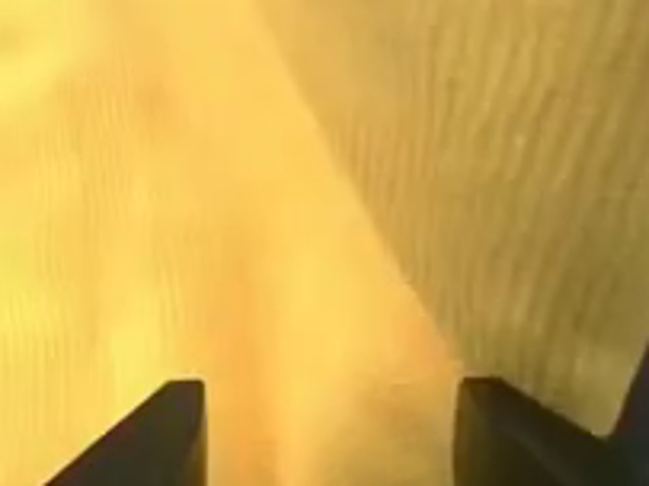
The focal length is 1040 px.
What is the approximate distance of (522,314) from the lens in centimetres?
10.9

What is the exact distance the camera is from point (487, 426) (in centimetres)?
9.7

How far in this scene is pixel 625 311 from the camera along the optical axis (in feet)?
0.356

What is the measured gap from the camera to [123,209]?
0.163 metres

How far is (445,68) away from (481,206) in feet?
0.048

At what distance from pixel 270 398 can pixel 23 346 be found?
0.039 metres

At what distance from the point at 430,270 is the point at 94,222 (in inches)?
2.72

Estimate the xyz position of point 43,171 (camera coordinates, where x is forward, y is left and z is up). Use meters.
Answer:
(0.171, 0.048, 0.012)

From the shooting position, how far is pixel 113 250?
158mm

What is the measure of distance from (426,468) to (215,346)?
0.036m

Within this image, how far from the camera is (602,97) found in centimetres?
9.1

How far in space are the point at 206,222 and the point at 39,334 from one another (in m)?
0.030

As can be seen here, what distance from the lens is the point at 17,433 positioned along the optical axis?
13.9 cm

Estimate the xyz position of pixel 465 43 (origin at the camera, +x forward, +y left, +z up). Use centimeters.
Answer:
(9.4, -1.2, 1.8)

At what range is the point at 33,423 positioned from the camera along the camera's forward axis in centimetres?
14.0

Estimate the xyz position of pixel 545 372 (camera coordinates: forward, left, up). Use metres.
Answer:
(0.112, -0.023, -0.014)

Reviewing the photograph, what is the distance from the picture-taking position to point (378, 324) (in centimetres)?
12.9
